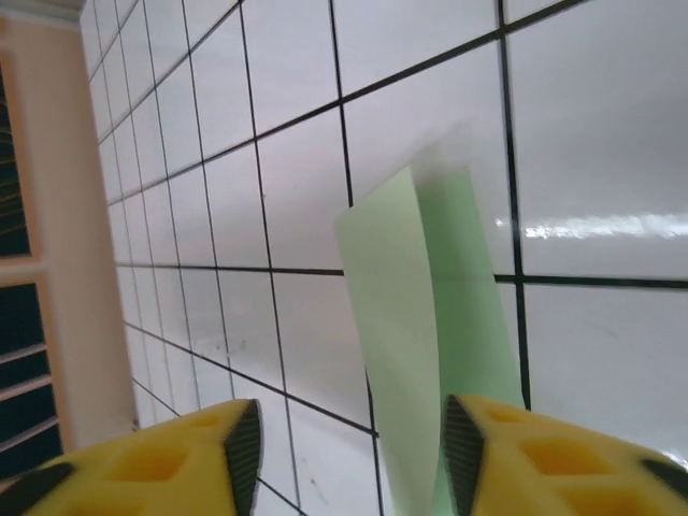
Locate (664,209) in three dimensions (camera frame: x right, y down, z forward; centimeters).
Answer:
(10.4, -1.7, 13.7)

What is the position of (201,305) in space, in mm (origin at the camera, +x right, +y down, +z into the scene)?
(-149, 45, 446)

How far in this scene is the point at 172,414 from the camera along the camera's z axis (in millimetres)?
583

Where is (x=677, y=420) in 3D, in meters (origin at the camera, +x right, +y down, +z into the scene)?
(0.113, 0.053, 0.142)

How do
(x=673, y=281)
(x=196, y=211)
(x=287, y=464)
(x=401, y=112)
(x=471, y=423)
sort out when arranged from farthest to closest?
(x=196, y=211)
(x=287, y=464)
(x=401, y=112)
(x=673, y=281)
(x=471, y=423)

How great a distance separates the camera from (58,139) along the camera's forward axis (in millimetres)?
695

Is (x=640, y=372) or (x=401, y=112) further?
(x=401, y=112)

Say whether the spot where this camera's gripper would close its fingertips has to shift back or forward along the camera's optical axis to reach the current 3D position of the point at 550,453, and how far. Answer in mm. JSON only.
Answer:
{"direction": "back", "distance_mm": 23}

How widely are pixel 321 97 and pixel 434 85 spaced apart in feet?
0.275

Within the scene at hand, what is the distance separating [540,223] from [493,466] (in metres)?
0.125

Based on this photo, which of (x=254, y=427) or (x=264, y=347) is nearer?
(x=254, y=427)

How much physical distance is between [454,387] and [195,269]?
320mm

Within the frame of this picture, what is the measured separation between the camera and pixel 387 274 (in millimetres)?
235

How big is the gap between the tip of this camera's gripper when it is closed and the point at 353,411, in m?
0.193

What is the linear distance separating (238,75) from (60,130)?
54.1cm

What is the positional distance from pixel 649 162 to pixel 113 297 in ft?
2.603

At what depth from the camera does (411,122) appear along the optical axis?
0.208m

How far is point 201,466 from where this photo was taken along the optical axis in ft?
0.206

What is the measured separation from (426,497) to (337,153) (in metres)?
0.202

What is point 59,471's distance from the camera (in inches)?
2.44

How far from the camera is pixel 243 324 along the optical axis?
0.377 meters

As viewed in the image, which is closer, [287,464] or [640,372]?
[640,372]

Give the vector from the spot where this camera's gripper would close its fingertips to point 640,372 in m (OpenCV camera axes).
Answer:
(0.103, 0.004, 0.055)

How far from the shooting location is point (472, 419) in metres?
0.076

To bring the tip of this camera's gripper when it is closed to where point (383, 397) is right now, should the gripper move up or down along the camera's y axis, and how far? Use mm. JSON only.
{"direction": "down", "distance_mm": 46}

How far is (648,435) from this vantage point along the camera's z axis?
0.149 metres

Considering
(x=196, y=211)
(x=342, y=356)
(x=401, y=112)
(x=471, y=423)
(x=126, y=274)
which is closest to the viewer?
(x=471, y=423)
